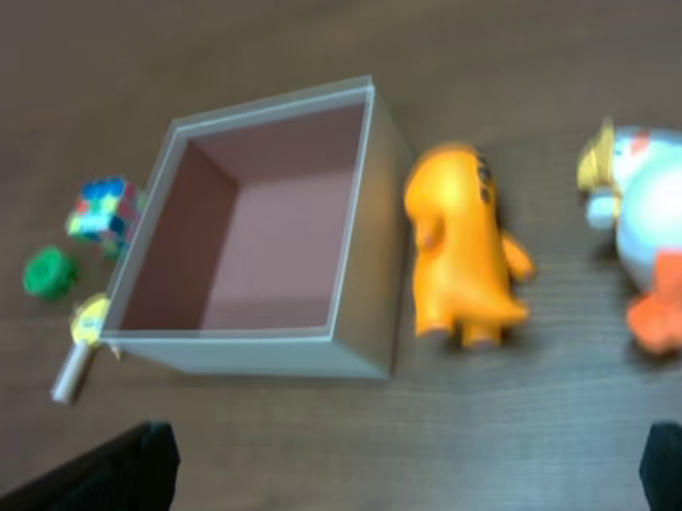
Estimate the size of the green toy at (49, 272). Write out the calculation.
Physical size ≈ 5.2 cm
Edges: (35, 295), (63, 253)
Apparent size = √((63 - 35)² + (295 - 253)²) = 50 px
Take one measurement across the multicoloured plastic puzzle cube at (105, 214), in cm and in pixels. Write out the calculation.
Physical size ≈ 6.8 cm
Edges: (93, 241), (123, 178)
Apparent size = √((123 - 93)² + (241 - 178)²) = 70 px
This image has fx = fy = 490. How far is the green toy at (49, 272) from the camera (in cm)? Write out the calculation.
Distance = focal length · physical size / apparent size = 490 · 5.2 / 50 = 51.0 cm
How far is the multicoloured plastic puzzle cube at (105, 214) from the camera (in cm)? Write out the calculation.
Distance = focal length · physical size / apparent size = 490 · 6.8 / 70 = 47.6 cm
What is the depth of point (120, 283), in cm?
36.6
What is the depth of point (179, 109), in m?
0.594
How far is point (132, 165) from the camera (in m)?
0.578
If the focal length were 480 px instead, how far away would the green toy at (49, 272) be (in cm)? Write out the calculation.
Distance = focal length · physical size / apparent size = 480 · 5.2 / 50 = 49.9 cm
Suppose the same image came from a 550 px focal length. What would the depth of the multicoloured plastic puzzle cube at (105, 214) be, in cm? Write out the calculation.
Distance = focal length · physical size / apparent size = 550 · 6.8 / 70 = 53.4 cm
